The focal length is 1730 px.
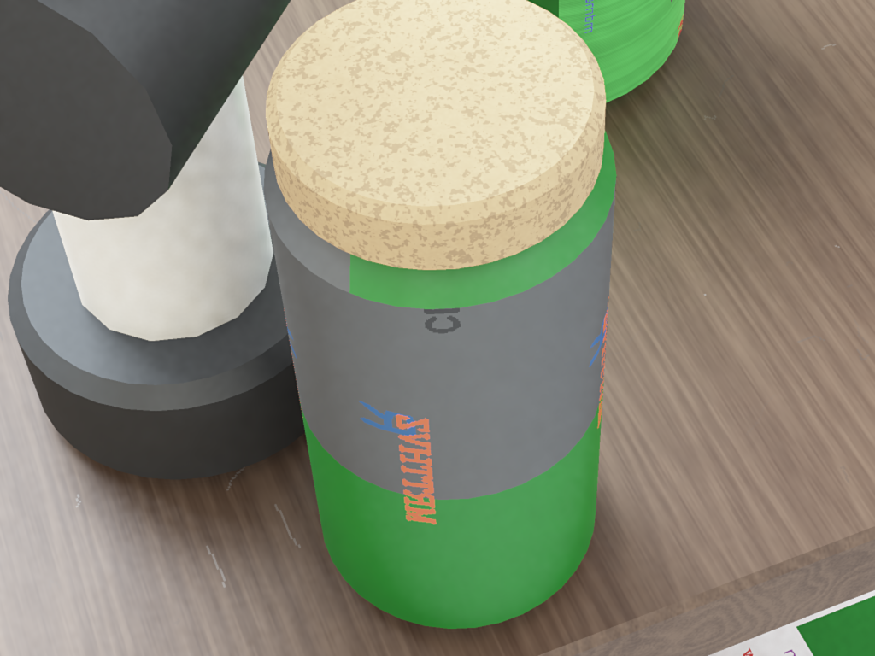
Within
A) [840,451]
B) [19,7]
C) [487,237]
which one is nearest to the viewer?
[487,237]

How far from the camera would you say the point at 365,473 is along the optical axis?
32.9 centimetres

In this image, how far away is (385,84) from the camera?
0.287 m

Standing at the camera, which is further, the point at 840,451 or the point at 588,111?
the point at 840,451

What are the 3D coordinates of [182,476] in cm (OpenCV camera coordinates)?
(-5.8, 3.4, 39.5)

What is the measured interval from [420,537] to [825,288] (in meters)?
0.142

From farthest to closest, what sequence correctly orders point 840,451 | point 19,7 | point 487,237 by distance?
point 840,451, point 19,7, point 487,237

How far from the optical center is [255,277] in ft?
1.261

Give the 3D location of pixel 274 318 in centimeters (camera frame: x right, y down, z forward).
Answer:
(-3.6, -0.2, 38.4)

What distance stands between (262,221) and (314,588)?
0.082 meters

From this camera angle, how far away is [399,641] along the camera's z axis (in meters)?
0.373

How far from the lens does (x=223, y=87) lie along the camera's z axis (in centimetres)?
32.6

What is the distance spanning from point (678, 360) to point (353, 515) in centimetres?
10.7

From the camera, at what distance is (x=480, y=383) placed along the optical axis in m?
0.300

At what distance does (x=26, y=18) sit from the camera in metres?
0.296

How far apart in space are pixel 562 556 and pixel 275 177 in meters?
0.111

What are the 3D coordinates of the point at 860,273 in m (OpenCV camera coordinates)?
(0.105, -0.013, 0.431)

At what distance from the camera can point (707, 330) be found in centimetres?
42.1

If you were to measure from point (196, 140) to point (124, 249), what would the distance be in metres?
0.044

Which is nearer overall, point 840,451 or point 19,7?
point 19,7

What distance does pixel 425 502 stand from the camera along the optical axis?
329 millimetres

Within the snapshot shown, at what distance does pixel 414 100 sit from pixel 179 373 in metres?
0.115
